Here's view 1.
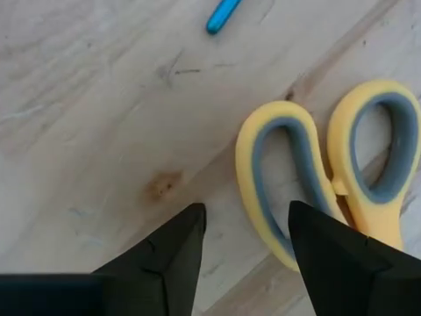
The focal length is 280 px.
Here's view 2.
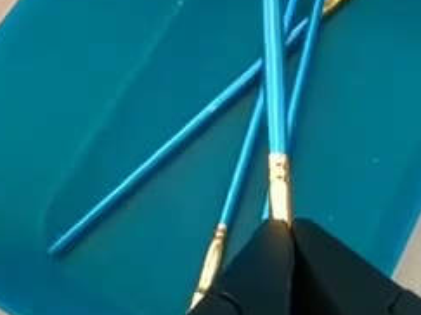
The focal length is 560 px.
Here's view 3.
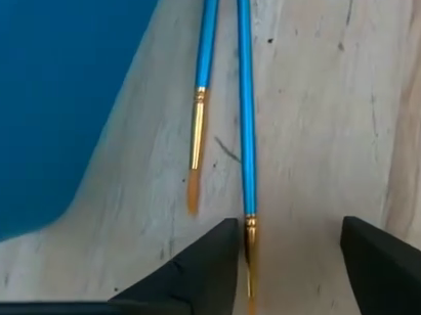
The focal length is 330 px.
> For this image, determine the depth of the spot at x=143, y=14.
Roughly 10.2 cm.
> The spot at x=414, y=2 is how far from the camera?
9.4 cm or so.
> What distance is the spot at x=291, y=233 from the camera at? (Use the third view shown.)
9.5 cm.
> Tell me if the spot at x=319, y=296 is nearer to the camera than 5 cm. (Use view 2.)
no
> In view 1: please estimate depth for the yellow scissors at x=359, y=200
Around 10.6 cm.
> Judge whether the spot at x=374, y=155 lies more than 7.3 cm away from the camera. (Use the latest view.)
yes
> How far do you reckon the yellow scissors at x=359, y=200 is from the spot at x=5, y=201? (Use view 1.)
Roughly 12.9 cm in a straight line.
